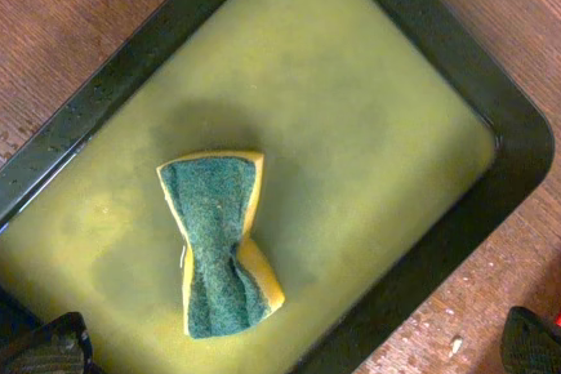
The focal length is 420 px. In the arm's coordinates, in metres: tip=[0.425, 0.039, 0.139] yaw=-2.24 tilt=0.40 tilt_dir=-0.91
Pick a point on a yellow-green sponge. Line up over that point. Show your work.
Yellow-green sponge: pixel (218, 243)
Where the gripper would land: (271, 228)
Error right in the picture ~ -0.027 m
Error up in the picture ~ -0.003 m
Picture right, in the arm's axes = (cos(yaw), sin(yaw)) = (cos(-2.24), sin(-2.24)) = (-0.620, -0.784)
Picture up, in the arm's axes = (-sin(yaw), cos(yaw)) = (0.784, -0.620)
Move = error right * picture right + error up * picture up = -0.027 * (-0.620, -0.784) + (-0.003) * (0.784, -0.620) = (0.014, 0.023) m
New position = tip + move = (0.425, 0.039) + (0.014, 0.023) = (0.439, 0.062) m
Distance to move = sqrt(0.014**2 + 0.023**2) = 0.027 m
Lined up already (within 0.02 m)? 0.027 >= 0.02, so no
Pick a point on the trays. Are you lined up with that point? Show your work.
Trays: pixel (404, 283)
Where the gripper would land: (271, 228)
Error right in the picture ~ 0.072 m
Error up in the picture ~ -0.028 m
Picture right, in the arm's axes = (cos(yaw), sin(yaw)) = (cos(-2.24), sin(-2.24)) = (-0.620, -0.784)
Picture up, in the arm's axes = (-sin(yaw), cos(yaw)) = (0.784, -0.620)
Move = error right * picture right + error up * picture up = 0.072 * (-0.620, -0.784) + (-0.028) * (0.784, -0.620) = (-0.067, -0.039) m
New position = tip + move = (0.425, 0.039) + (-0.067, -0.039) = (0.358, 0.000) m
Distance to move = sqrt((-0.067)**2 + (-0.039)**2) = 0.078 m
Lined up (within 0.02 m)? 0.078 >= 0.02, so no
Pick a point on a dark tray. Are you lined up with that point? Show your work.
Dark tray: pixel (504, 120)
Where the gripper would land: (271, 228)
Error right in the picture ~ 0.130 m
Error up in the picture ~ 0.062 m
Picture right, in the arm's axes = (cos(yaw), sin(yaw)) = (cos(-2.24), sin(-2.24)) = (-0.620, -0.784)
Picture up, in the arm's axes = (-sin(yaw), cos(yaw)) = (0.784, -0.620)
Move = error right * picture right + error up * picture up = 0.130 * (-0.620, -0.784) + 0.062 * (0.784, -0.620) = (-0.032, -0.140) m
New position = tip + move = (0.425, 0.039) + (-0.032, -0.140) = (0.393, -0.101) m
Distance to move = sqrt((-0.032)**2 + (-0.140)**2) = 0.144 m
Lined up (within 0.02 m)? 0.144 >= 0.02, so no
